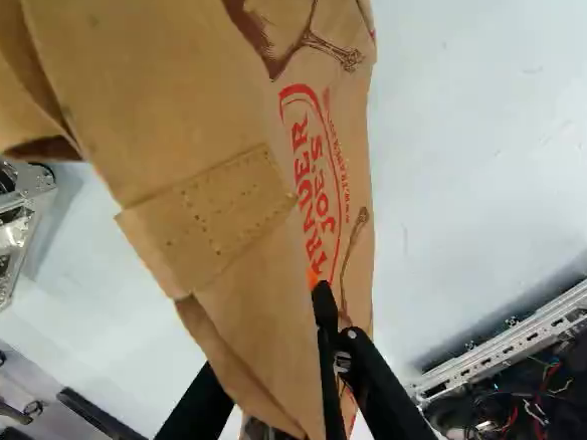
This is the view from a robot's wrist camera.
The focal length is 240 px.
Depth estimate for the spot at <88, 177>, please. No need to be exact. 524 millimeters
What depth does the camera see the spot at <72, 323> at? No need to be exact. 767 millimeters
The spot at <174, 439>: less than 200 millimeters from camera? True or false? True
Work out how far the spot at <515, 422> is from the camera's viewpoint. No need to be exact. 398 millimeters
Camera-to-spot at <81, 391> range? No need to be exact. 974 millimeters
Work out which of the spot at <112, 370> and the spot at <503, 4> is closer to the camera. The spot at <503, 4>
